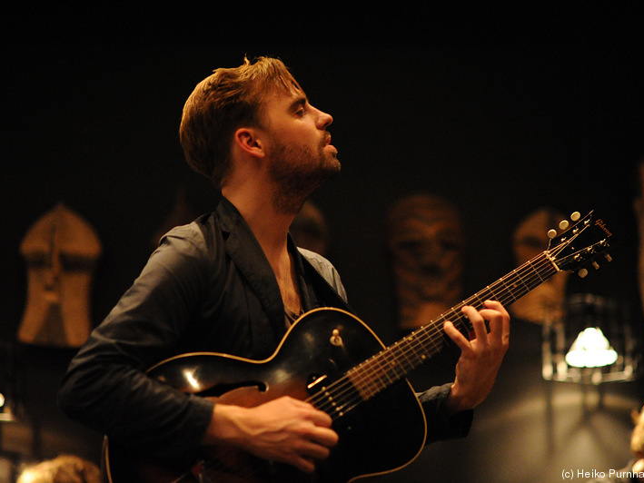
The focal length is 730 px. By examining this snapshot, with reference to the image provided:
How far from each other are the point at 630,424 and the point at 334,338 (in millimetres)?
3475

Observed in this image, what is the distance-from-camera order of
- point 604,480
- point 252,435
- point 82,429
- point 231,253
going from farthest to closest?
point 82,429, point 604,480, point 231,253, point 252,435

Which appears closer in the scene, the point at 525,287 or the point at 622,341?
the point at 525,287

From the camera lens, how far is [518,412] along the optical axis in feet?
14.5

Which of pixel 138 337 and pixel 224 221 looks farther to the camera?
pixel 224 221

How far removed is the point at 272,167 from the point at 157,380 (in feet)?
2.09

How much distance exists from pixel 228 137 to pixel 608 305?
333 centimetres

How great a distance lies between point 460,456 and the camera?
4.37 metres

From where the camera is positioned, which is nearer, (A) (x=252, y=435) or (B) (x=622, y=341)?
(A) (x=252, y=435)

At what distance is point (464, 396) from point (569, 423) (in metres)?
2.97

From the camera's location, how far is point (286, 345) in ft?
5.16

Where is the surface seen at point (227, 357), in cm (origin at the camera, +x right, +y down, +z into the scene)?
(-20, 24, 154)

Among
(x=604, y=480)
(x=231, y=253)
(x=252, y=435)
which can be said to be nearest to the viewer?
(x=252, y=435)

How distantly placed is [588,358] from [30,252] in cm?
320

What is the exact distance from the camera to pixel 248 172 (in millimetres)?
1881

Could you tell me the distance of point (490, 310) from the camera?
5.49 ft

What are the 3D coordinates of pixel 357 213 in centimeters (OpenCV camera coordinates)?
(22, -18, 459)

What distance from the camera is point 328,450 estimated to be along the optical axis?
1.48 meters

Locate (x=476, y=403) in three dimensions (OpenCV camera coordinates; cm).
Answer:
(38, 40, 179)

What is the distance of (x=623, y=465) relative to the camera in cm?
436

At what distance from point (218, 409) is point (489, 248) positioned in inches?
134

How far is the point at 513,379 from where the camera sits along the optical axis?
4.43m

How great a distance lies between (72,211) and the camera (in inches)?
172
